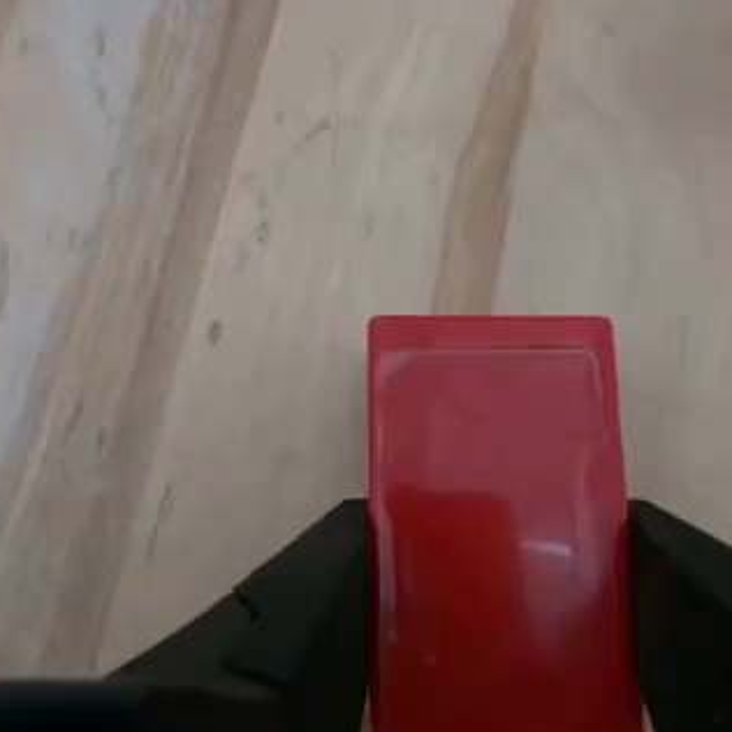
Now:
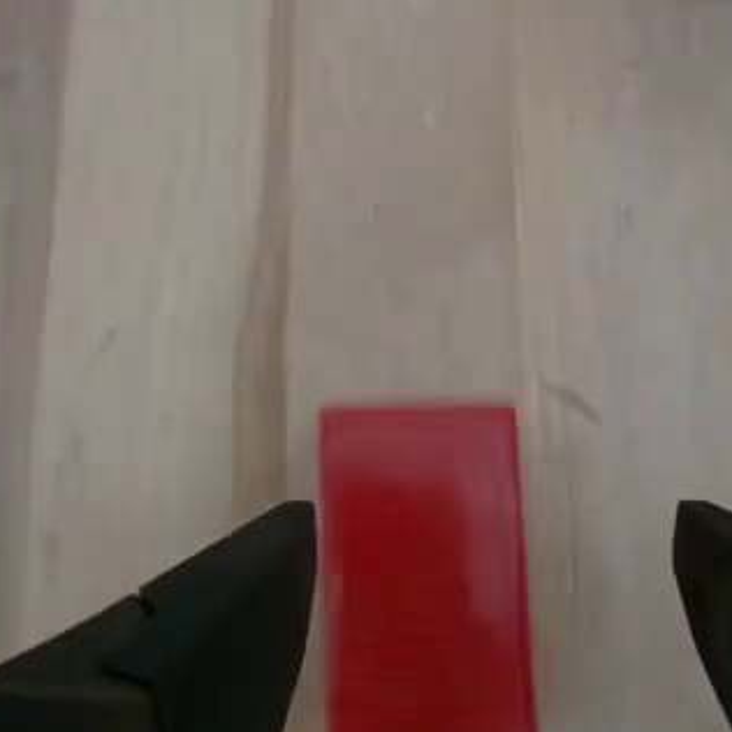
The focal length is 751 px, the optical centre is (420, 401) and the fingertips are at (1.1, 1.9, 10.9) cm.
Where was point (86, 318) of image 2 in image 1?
[302, 93]
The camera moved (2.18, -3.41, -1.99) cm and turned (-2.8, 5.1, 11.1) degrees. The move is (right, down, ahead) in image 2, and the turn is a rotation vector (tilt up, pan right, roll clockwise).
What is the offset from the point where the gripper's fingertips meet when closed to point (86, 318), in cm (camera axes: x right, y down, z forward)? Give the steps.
Match in image 1: (302, 93)
Lens distortion: small
Without the rotation = (302, 93) rotated by (2.8, -5.1, -11.1) degrees = (166, 79)
Disparity in y = 79 - 318 = -239 px
Pixels from centre = 79 - 401 = -322 px
Depth = (focal length × move down - pixels from centre × move ahead) / disparity = (751 × (-3.41) - (-322) × (-1.99)) / (-239) = (-2560.91 - 640.78) / (-239) = -3201.69 / (-239) = 13.4 cm
Right of the camera = (x - centre x) × depth / focal length = (86 - 420) × 13.4 / 751 = -6.0 cm
Down from the camera = (y - centre y) × depth / focal length = (318 - 401) × 13.4 / 751 = -1.5 cm
From the fingertips = (right, down, depth) - fingertips = (-6.0, -1.5, 13.4) - (1.1, 1.9, 10.9) = (-7.1, -3.4, 2.5) cm
Would the fingertips close on that exact spot? no
